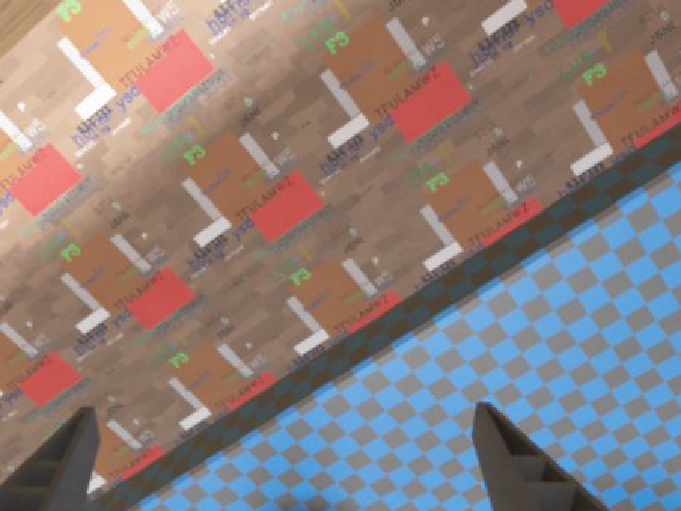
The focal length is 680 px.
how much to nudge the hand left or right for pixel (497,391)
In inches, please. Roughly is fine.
4 in right
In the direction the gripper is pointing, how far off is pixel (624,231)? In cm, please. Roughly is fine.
13 cm
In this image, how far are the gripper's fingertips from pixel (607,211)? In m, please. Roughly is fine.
0.19 m
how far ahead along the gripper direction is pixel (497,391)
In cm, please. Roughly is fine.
13 cm
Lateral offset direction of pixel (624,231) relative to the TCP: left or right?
Right
